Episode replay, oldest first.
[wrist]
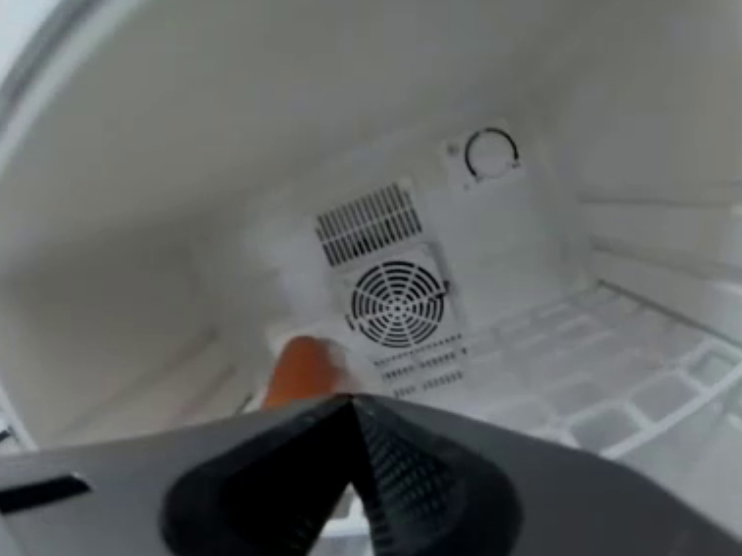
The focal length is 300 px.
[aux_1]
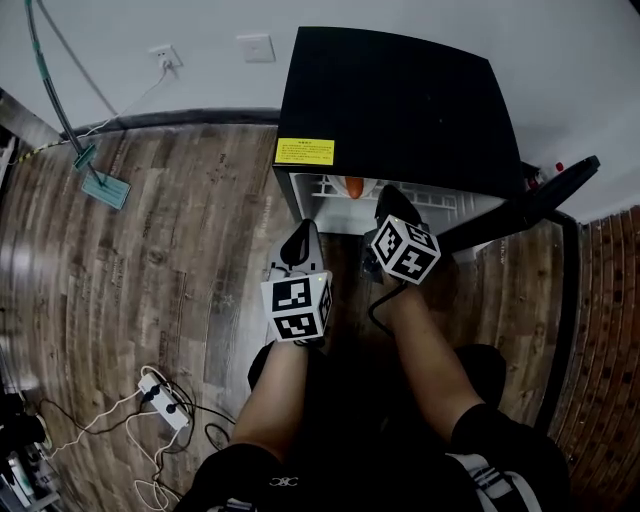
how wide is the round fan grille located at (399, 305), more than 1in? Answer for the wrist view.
Yes

